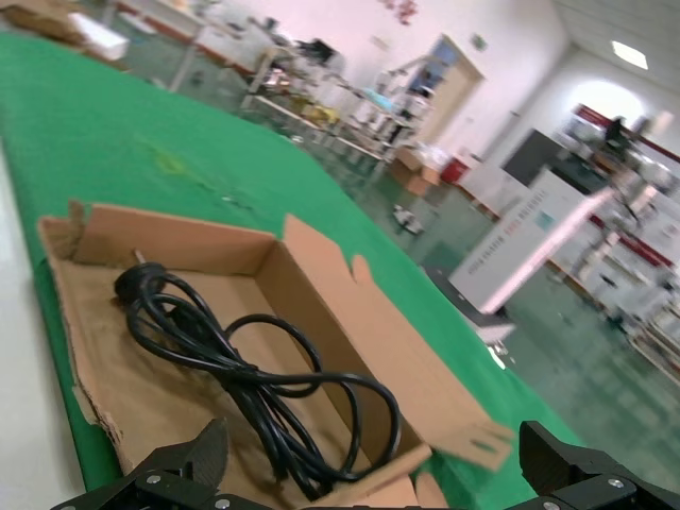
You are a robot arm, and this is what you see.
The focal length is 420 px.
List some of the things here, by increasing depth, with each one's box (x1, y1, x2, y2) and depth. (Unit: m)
- open cardboard box: [38, 203, 512, 508]; 0.257 m
- black power cable: [115, 262, 401, 500]; 0.299 m
- brown cardboard box: [389, 148, 440, 197]; 5.463 m
- red box: [440, 158, 470, 184]; 6.692 m

